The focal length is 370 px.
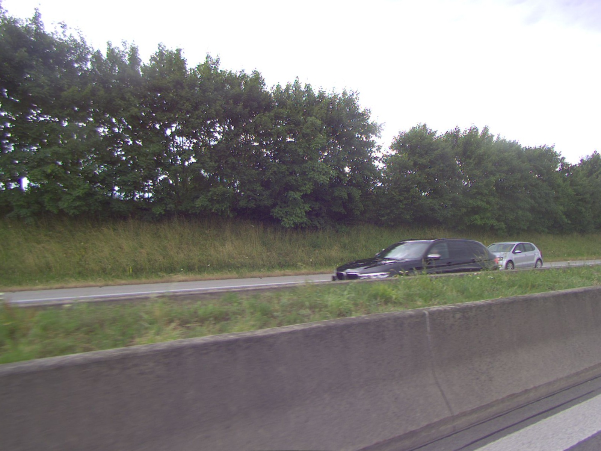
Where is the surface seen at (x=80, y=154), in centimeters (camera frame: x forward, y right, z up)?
(1783, -1072, 330)

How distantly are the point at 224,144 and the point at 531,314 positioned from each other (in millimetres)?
19246

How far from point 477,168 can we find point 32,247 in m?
32.7

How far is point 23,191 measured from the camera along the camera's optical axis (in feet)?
57.4

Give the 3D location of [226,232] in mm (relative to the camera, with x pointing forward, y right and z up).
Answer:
(22563, -4561, -404)

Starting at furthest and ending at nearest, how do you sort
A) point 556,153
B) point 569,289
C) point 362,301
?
point 556,153 > point 569,289 > point 362,301

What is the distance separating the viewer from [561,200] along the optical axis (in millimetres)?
42060

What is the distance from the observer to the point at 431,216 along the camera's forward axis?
3569 cm

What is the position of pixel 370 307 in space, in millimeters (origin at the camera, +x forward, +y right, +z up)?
(3392, 635, -722)

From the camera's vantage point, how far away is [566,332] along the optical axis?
416 cm

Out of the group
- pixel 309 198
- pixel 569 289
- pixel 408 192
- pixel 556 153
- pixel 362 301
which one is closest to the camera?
pixel 362 301

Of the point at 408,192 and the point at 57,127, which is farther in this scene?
the point at 408,192

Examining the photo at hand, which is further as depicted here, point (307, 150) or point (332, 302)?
point (307, 150)

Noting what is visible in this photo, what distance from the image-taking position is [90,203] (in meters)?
17.8

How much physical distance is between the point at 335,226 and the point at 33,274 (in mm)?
18067

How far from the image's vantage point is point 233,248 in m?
20.3

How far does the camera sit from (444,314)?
318 cm

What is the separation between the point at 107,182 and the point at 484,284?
1870 cm

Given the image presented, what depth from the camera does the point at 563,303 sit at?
4209mm

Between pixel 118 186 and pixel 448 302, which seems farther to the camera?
pixel 118 186

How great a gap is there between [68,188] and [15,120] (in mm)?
4217

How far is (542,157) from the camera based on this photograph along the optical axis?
42.5 meters

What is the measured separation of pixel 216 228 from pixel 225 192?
2847 millimetres
